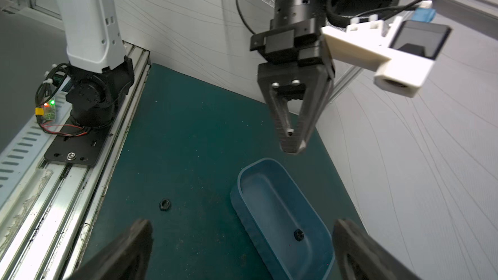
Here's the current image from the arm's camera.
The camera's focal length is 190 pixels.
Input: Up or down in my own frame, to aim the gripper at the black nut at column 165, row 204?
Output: down
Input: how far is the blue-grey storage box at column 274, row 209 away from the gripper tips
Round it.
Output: 44 centimetres
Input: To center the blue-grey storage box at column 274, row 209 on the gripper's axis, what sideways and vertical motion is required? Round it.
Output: right: 9 centimetres, down: 32 centimetres
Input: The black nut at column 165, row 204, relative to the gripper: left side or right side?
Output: left
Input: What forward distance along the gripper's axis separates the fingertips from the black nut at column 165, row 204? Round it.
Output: 20 centimetres
